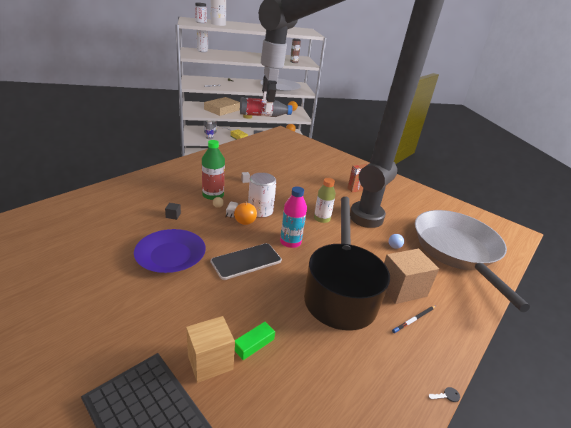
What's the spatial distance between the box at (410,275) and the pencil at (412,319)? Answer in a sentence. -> The real-world distance between the box at (410,275) and the pencil at (412,319) is approximately 94 millimeters.
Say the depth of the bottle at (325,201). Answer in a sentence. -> Seen from the camera, the bottle at (325,201) lies at a depth of 1066 millimeters.
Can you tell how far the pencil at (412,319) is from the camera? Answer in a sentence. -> The z-distance from the camera to the pencil at (412,319) is 816 millimeters.
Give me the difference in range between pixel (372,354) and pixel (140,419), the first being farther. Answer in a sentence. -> From the viewpoint, pixel (372,354) is farther than pixel (140,419) by approximately 163 millimeters.
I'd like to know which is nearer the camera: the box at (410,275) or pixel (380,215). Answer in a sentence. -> Comparing the box at (410,275) and pixel (380,215), the smaller distance from the camera belongs to the box at (410,275).
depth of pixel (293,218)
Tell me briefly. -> The depth of pixel (293,218) is 943 millimeters.
